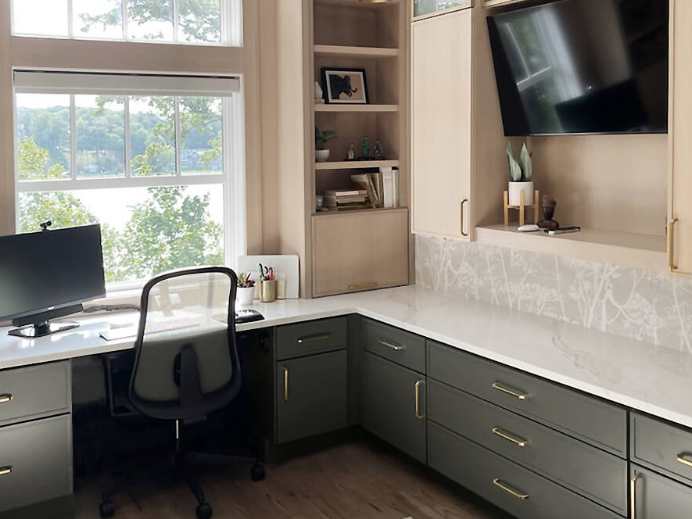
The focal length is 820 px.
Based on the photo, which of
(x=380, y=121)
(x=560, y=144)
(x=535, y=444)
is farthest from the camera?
(x=380, y=121)

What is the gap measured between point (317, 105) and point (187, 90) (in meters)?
0.62

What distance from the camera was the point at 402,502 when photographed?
330 centimetres

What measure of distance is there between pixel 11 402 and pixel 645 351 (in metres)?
2.29

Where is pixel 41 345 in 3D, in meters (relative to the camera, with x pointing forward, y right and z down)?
(3.15, -1.16, 0.33)

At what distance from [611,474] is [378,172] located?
2.13 meters

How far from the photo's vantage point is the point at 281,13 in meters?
3.98

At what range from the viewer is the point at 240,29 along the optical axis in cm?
396

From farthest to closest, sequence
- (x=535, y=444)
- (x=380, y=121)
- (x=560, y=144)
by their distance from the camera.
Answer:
1. (x=380, y=121)
2. (x=560, y=144)
3. (x=535, y=444)

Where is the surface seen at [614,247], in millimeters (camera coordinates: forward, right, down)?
(2739, 906, -41)

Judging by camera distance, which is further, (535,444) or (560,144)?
(560,144)

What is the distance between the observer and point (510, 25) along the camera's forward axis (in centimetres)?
310

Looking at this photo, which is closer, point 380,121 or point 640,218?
point 640,218

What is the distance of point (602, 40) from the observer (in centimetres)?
272

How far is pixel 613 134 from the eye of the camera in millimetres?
2930

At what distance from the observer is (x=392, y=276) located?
4.21 metres

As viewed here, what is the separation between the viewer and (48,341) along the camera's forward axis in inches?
127

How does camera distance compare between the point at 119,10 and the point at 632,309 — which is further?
the point at 119,10

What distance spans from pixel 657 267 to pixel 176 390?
185 cm

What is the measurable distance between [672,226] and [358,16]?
2.31 m

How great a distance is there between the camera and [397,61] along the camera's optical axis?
4096mm

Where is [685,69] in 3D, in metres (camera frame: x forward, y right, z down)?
(2.36, 0.99, -0.55)

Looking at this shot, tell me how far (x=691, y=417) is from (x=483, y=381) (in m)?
0.91
